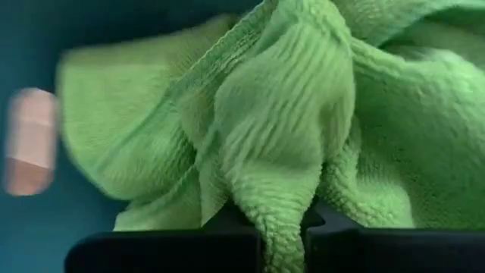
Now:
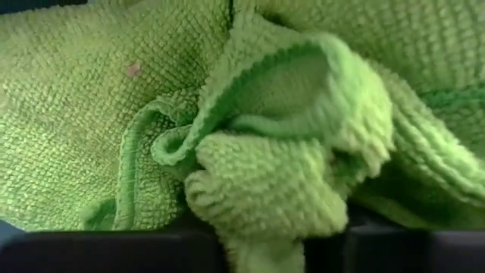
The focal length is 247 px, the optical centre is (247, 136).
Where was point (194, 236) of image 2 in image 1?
on the gripper
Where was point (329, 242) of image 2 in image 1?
on the gripper
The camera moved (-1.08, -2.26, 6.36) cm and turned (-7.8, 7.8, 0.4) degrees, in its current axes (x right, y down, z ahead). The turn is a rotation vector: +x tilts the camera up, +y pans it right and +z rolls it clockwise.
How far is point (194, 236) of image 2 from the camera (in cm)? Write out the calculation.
Match in image 1: it moves with the camera, so can't triangulate
Depth: about 3.9 cm
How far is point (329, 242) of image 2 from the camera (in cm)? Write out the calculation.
Match in image 1: it moves with the camera, so can't triangulate
Depth: about 6.5 cm
